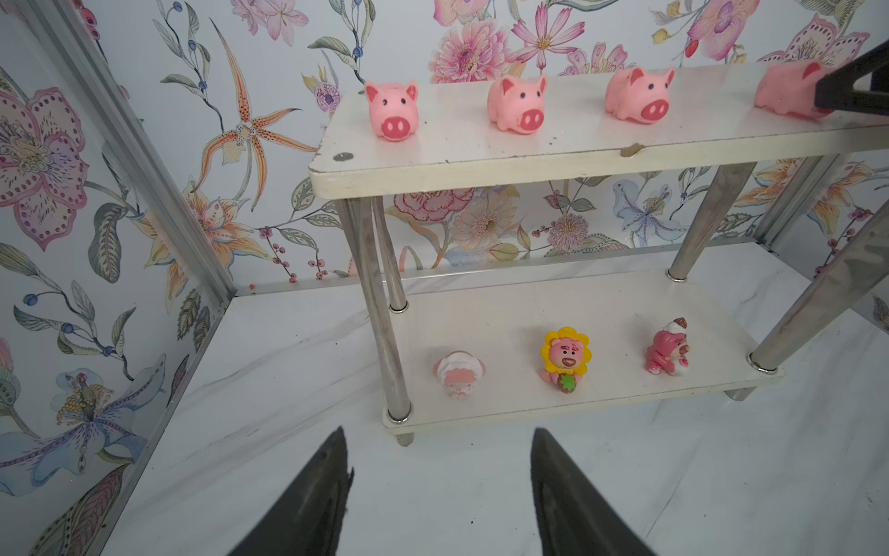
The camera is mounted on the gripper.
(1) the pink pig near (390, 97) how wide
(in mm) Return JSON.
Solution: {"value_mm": 29}
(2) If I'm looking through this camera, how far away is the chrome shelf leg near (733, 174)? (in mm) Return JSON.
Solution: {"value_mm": 393}
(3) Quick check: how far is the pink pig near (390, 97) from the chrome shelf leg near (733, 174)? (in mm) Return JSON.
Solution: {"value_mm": 449}
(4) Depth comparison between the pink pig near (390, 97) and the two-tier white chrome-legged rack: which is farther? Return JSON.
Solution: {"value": "two-tier white chrome-legged rack"}
